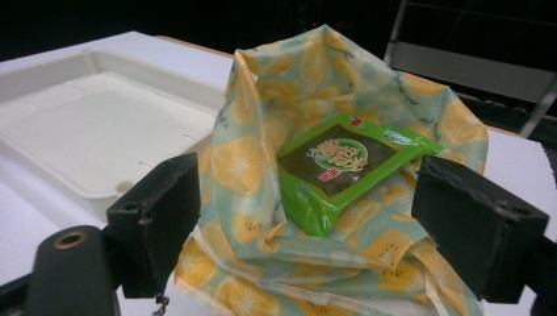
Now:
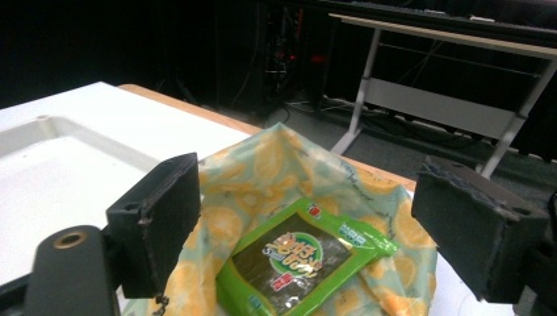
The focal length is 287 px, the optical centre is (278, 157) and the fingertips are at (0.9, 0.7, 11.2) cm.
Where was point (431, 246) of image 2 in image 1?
[482, 139]
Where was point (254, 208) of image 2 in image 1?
[295, 121]
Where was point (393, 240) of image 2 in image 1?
[439, 142]
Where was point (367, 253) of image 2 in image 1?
[412, 149]
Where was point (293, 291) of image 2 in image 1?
[340, 181]
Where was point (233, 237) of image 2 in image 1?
[278, 140]
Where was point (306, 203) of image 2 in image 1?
[347, 116]
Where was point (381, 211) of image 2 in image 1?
[426, 117]
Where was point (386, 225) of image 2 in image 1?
[431, 131]
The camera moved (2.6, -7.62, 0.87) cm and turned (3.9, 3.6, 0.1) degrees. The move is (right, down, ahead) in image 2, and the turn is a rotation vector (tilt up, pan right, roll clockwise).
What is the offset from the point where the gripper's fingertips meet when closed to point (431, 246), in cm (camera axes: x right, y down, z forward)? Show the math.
Match in image 1: (482, 139)
Lens distortion: small
With the camera's turn undone = (482, 139) rotated by (-3.9, -3.6, -0.1) degrees = (456, 159)
Shift in y = 159 - 246 = -87 px
Pixels from centre = 159 - 157 = 2 px
Depth = (focal length * move down - pixels from centre * move ahead) / shift = (287 * (-7.62) - 2 * 0.87) / (-87) = (-2186.94 - 1.74) / (-87) = -2188.68 / (-87) = 25.2 cm
Right of the camera ≈ 13.6 cm
Down from the camera ≈ 7.9 cm
Offset = (right, down, depth) - fingertips = (13.6, 7.9, 25.2) - (0.9, 0.7, 11.2) = (12.7, 7.2, 14.0) cm
Between the fingers? no
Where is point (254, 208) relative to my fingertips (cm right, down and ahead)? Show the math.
Match in image 1: (295, 121)
Lens distortion: small
With the camera's turn undone = (295, 121) rotated by (-3.9, -3.6, -0.1) degrees = (277, 141)
Shift in y = 141 - 208 = -67 px
Pixels from centre = 141 - 157 = -16 px
Depth = (focal length * move down - pixels from centre * move ahead) / shift = (287 * (-7.62) - (-16) * 0.87) / (-67) = (-2186.94 - (-13.92)) / (-67) = -2173.02 / (-67) = 32.4 cm
Right of the camera = (x - centre x) * depth / focal length = (254 - 278) * 32.4 / 287 = -2.7 cm
Down from the camera = (y - centre y) * depth / focal length = (208 - 157) * 32.4 / 287 = 5.8 cm
Offset = (right, down, depth) - fingertips = (-2.7, 5.8, 32.4) - (0.9, 0.7, 11.2) = (-3.6, 5.1, 21.2) cm
Between the fingers? no
